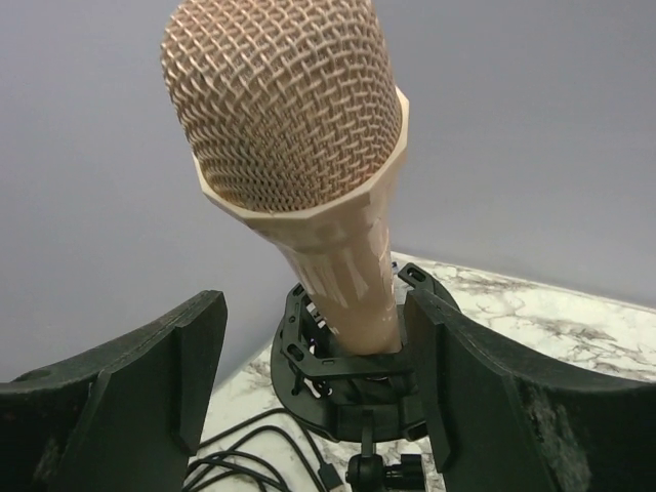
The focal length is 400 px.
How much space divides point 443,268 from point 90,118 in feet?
1.925

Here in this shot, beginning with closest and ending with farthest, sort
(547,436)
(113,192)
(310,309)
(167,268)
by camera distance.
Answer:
1. (547,436)
2. (310,309)
3. (113,192)
4. (167,268)

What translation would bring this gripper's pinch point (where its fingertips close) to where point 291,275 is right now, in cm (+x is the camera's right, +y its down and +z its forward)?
(-6.6, 3.0, 59.5)

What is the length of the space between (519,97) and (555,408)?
0.561 m

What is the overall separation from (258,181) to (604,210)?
1.938ft

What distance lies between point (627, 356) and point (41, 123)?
736 mm

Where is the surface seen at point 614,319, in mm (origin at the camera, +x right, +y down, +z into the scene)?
(390, 98, 547)

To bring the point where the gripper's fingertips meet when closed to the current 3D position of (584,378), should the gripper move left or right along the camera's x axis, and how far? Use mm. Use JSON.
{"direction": "right", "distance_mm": 49}

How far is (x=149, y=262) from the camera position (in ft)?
1.782

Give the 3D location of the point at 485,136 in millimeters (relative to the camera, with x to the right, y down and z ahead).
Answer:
(225, -162, 582)

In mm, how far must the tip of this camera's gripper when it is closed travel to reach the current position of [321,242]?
56

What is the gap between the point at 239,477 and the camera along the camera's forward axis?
47.8 centimetres

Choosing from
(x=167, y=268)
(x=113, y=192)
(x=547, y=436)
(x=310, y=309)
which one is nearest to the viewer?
(x=547, y=436)

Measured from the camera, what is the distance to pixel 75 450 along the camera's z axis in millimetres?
63

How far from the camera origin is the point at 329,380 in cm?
19.7

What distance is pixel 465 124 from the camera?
59.1 cm

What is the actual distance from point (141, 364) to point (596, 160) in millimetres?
579

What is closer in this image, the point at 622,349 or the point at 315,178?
the point at 315,178

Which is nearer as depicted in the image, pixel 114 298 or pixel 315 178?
pixel 315 178

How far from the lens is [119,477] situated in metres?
0.076

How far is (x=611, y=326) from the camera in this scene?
21.18 inches

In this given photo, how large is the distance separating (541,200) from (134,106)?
56.4 centimetres

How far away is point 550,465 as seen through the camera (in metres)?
0.060

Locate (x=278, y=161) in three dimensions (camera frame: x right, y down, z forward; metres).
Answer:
(-0.009, -0.015, 0.071)

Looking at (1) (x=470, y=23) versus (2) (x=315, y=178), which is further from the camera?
(1) (x=470, y=23)

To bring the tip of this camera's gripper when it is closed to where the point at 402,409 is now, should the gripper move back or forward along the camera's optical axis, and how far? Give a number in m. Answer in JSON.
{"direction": "forward", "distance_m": 0.039}

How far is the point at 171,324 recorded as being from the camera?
0.107 metres
